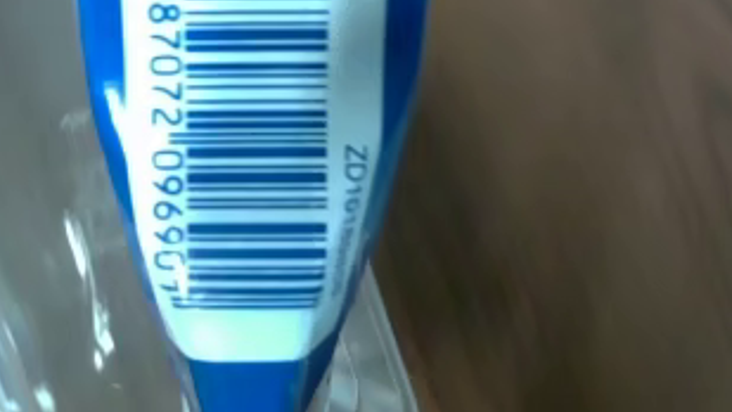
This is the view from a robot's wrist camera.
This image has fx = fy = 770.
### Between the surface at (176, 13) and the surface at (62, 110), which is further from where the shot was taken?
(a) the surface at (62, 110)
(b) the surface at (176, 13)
a

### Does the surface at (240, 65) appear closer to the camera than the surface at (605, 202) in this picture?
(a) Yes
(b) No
a

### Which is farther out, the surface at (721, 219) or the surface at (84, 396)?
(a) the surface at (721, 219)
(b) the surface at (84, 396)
a

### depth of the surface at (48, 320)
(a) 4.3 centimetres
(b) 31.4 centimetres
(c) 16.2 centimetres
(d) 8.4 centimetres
b

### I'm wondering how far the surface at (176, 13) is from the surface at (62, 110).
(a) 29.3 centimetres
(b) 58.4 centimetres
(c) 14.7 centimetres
a

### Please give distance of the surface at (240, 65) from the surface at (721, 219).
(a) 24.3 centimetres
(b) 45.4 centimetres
b

